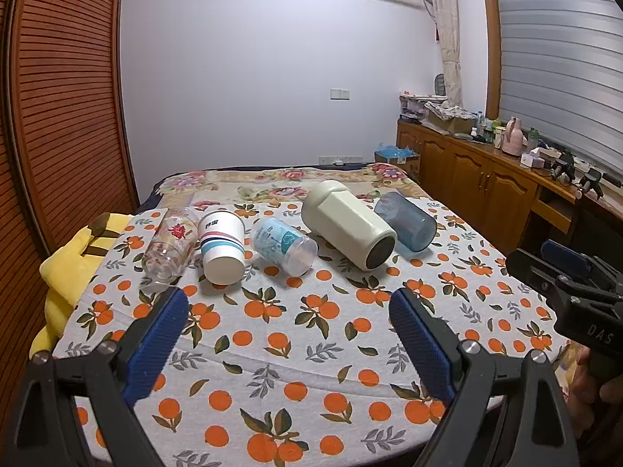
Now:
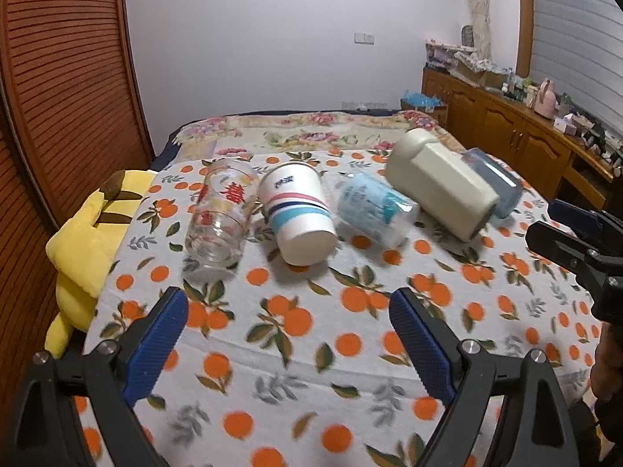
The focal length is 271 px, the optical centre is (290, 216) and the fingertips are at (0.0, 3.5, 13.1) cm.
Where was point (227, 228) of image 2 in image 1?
[174, 258]
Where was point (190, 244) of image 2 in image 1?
[146, 265]
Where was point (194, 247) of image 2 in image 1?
[149, 268]
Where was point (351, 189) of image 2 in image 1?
[261, 230]
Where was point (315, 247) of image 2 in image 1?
[229, 271]
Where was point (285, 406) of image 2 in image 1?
[188, 372]
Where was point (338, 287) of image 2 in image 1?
[244, 301]
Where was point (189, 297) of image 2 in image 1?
[142, 300]
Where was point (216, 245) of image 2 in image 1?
[165, 268]
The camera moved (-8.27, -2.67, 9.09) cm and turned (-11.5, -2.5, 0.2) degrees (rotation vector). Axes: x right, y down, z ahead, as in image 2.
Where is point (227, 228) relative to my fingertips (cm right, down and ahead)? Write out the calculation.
In image 1: (174, 258)
Lens distortion: too large to triangulate
Estimated depth ≈ 23.4 cm
Right of the camera = (x - centre x) * depth / focal length = (227 - 290) * 23.4 / 271 = -5.4 cm
Down from the camera = (y - centre y) * depth / focal length = (228 - 216) * 23.4 / 271 = 1.0 cm
Offset = (right, down, depth) - fingertips = (-5.4, 1.0, 23.4) - (0.0, 3.5, 13.1) = (-5.4, -2.5, 10.3) cm
Between the fingers? no
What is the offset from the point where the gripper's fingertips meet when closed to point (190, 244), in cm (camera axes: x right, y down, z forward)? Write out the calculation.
In image 1: (146, 265)
Lens distortion: too large to triangulate
Estimated depth ≈ 22.8 cm
Right of the camera ≈ -8.8 cm
Down from the camera ≈ 2.5 cm
Offset = (right, down, depth) - fingertips = (-8.8, 2.5, 22.8) - (0.0, 3.5, 13.1) = (-8.8, -1.0, 9.7) cm
Between the fingers? no
